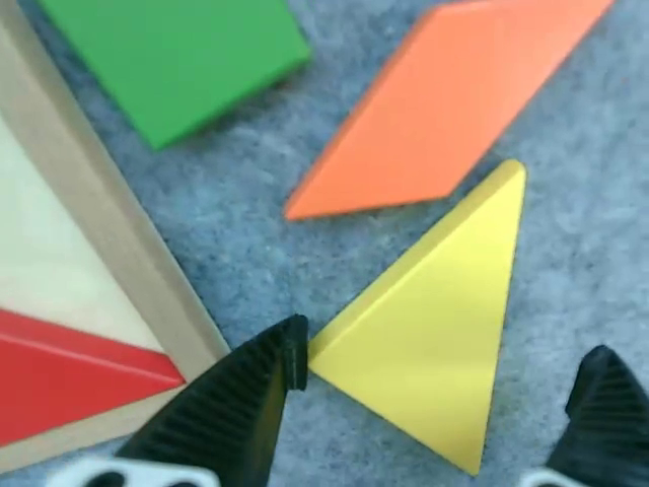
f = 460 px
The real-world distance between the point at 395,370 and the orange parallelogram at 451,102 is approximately 0.07 m.
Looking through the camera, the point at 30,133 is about 0.08 m away.
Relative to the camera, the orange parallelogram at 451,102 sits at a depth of 0.08 m.
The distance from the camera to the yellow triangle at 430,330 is 0.11 m.
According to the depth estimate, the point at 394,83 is 0.08 m from the camera.
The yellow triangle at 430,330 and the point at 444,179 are 0.04 m apart.
